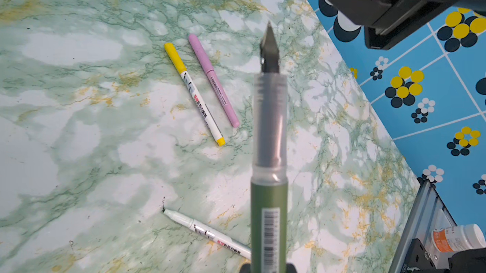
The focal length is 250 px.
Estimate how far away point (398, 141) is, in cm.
66.7
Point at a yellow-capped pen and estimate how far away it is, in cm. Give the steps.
Position in the image: (169, 46)
Opposite edges: (167, 43), (223, 145)
Size in pixels = sqrt((223 - 167)**2 + (145 - 43)**2) = 116 px
Real size ~ 14.1 cm
Depth = focal length * real size / size in pixels = 250 * 14.1 / 116 = 30.4 cm
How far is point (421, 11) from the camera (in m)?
0.112
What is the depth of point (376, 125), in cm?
59.7
